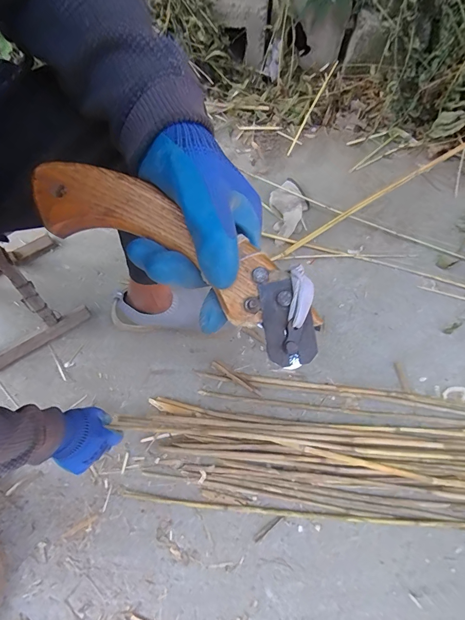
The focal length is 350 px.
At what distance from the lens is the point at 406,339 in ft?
2.379

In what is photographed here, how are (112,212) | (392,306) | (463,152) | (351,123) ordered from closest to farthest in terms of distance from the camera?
(112,212), (392,306), (463,152), (351,123)

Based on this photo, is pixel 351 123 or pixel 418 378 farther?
pixel 351 123

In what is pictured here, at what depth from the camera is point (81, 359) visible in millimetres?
718

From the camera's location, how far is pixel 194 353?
71.7 centimetres

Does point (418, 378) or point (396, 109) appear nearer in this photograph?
point (418, 378)

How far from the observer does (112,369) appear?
712 mm

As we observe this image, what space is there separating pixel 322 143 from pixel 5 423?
3.015 feet

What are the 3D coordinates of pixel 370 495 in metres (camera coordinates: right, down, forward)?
(0.247, 0.331, 0.618)

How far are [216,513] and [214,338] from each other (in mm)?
321

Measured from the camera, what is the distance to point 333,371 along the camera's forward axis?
70.3 cm

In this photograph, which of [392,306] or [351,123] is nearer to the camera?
[392,306]

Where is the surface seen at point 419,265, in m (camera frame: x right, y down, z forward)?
(0.423, -0.102, 0.783)

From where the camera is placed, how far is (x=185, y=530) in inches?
24.06

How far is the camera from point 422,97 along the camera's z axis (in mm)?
853

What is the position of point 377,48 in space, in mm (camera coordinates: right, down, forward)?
(356, -643, 850)

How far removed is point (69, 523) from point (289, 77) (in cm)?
114.3

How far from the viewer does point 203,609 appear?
1.868ft

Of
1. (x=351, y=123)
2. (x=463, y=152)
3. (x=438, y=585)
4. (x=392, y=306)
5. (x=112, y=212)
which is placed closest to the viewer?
(x=112, y=212)

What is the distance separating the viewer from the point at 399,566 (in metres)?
0.583

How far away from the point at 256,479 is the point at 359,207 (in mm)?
637

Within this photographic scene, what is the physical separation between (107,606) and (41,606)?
11.1 centimetres

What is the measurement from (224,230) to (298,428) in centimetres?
52.5
